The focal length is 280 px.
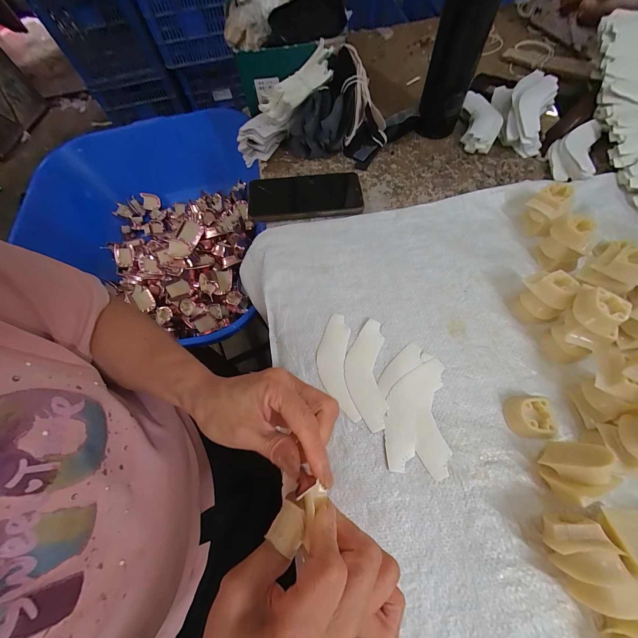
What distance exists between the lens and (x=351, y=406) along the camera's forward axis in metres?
0.283

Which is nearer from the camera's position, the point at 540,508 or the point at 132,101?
the point at 540,508

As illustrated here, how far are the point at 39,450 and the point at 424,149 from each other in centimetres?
57.4

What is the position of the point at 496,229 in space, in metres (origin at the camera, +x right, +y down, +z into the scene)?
(0.236, -0.119, 0.370)

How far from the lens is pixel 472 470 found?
256 millimetres

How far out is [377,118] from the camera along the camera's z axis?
0.437m

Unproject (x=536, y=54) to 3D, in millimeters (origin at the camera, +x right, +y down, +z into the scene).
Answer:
(420, -511, 540)

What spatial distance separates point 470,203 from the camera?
1.256ft

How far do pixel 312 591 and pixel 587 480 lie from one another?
0.234 m

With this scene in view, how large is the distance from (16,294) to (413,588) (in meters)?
0.371

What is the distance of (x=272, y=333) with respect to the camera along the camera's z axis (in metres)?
0.328

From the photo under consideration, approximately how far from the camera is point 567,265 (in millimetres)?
335

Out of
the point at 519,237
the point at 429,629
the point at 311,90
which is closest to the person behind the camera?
the point at 429,629

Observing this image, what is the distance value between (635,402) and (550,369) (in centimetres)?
6.3

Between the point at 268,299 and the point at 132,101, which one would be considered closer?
the point at 268,299

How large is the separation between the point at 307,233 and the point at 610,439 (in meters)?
0.374

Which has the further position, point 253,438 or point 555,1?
point 555,1

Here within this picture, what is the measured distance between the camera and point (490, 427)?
27.0 cm

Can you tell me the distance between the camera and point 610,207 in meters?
0.371

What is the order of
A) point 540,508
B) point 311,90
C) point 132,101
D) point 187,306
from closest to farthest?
point 540,508 → point 311,90 → point 187,306 → point 132,101

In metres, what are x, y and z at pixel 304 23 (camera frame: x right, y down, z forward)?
(-0.022, -0.464, 0.438)

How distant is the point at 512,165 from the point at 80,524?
63.5cm

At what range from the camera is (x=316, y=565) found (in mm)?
136
